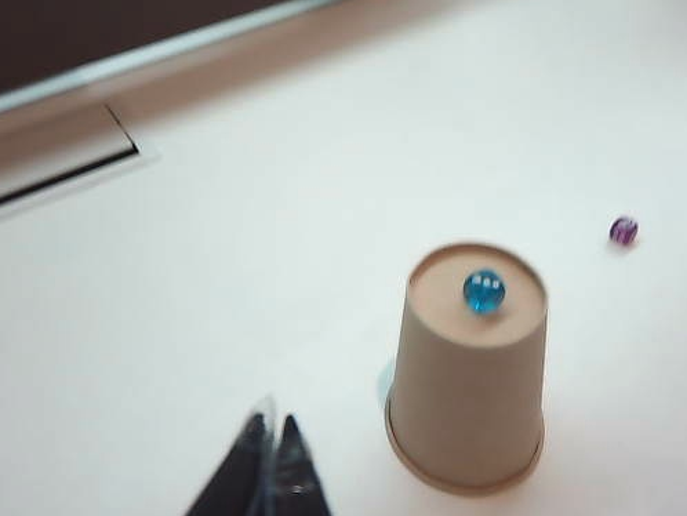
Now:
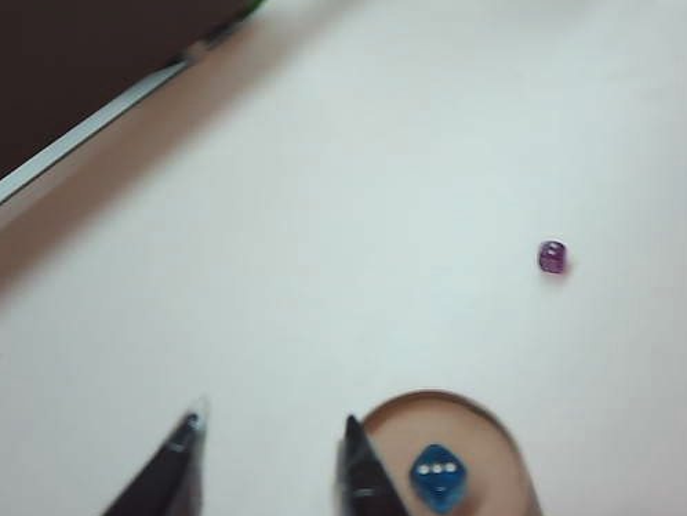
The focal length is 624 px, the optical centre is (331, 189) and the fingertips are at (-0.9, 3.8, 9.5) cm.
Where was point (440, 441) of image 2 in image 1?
[492, 276]
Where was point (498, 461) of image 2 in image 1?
[528, 300]
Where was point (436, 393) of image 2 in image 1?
[499, 250]
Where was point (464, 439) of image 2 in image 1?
[509, 281]
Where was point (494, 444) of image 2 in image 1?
[529, 291]
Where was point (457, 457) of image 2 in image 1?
[502, 282]
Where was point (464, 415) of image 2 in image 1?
[514, 269]
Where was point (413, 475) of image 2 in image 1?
[467, 283]
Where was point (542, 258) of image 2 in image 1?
[614, 230]
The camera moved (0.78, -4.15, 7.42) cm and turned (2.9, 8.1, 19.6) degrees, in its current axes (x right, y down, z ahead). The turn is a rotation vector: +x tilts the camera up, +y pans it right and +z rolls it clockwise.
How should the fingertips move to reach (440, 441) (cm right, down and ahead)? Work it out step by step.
Same point in image 1: (492, 276)
Lens distortion: small
Without the rotation = (492, 276) rotated by (-2.9, -8.1, -19.6) degrees = (427, 262)
Shift in y = 262 - 441 = -179 px
Pixels from centre = 262 - 189 = 73 px
Depth = (focal length × move down - pixels from centre × move ahead) / shift = (624 × (-4.15) - 73 × 7.42) / (-179) = (-2589.6 - 541.66) / (-179) = -3131.26 / (-179) = 17.5 cm
Right of the camera = (x - centre x) × depth / focal length = (440 - 331) × 17.5 / 624 = 3.1 cm
Down from the camera = (y - centre y) × depth / focal length = (441 - 189) × 17.5 / 624 = 7.1 cm
From the fingertips = (right, down, depth) - fingertips = (3.1, 7.1, 17.5) - (-0.9, 3.8, 9.5) = (4.0, 3.3, 8.0) cm
Is that point where the fingertips would close? no
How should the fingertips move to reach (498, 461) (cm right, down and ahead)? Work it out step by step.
Same point in image 1: (528, 300)
Lens distortion: small
Without the rotation = (528, 300) rotated by (-2.9, -8.1, -19.6) degrees = (467, 272)
Shift in y = 272 - 461 = -189 px
Pixels from centre = 272 - 189 = 83 px
Depth = (focal length × move down - pixels from centre × move ahead) / shift = (624 × (-4.15) - 83 × 7.42) / (-189) = (-2589.6 - 615.86) / (-189) = -3205.46 / (-189) = 17.0 cm
Right of the camera = (x - centre x) × depth / focal length = (498 - 331) × 17.0 / 624 = 4.5 cm
Down from the camera = (y - centre y) × depth / focal length = (461 - 189) × 17.0 / 624 = 7.4 cm
From the fingertips = (right, down, depth) - fingertips = (4.5, 7.4, 17.0) - (-0.9, 3.8, 9.5) = (5.4, 3.6, 7.5) cm
Is that point where the fingertips would close? no
